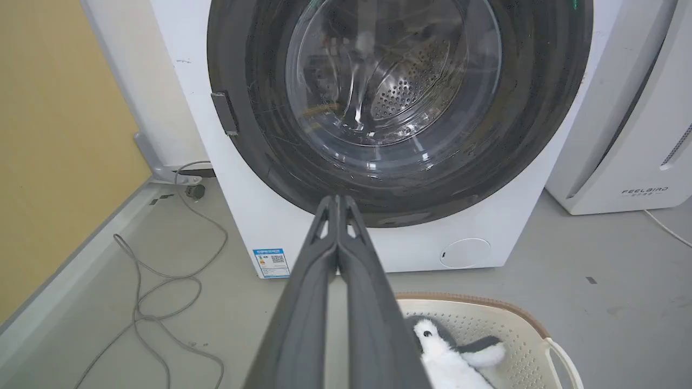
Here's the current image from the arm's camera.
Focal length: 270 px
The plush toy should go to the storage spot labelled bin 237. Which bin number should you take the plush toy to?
Bin 237
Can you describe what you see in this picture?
A white front-loading washing machine with a dark round door stands on a grey floor, with a plush penguin in a pale basket in front of it and a loose grey cable to the left.
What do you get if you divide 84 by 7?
84 divided by 7 is 12.
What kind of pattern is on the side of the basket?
Small holes
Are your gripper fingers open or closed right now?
Closed, tips together
Is the point at 124,243 less than 370 mm out from the lens?
no
